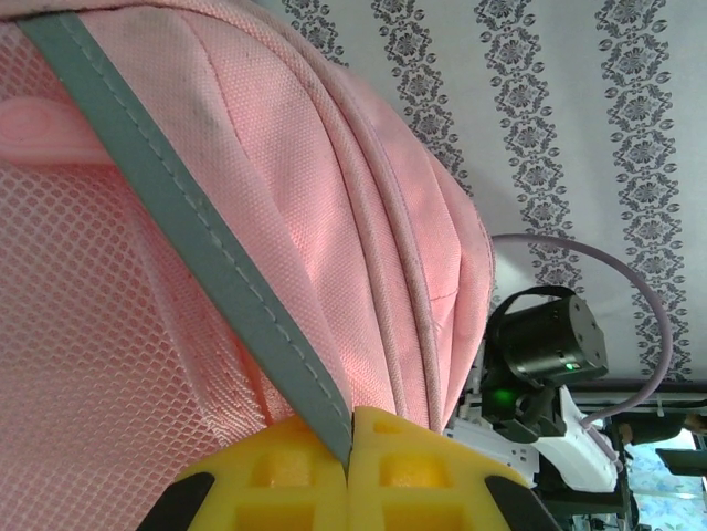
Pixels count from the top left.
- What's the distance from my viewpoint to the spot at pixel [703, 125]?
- 546 mm.
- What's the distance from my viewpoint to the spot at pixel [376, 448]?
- 72 mm.
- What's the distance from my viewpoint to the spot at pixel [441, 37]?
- 609 mm.
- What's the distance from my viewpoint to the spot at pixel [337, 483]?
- 62 mm.
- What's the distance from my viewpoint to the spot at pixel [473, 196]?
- 704 mm.
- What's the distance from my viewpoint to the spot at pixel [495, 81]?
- 609 mm.
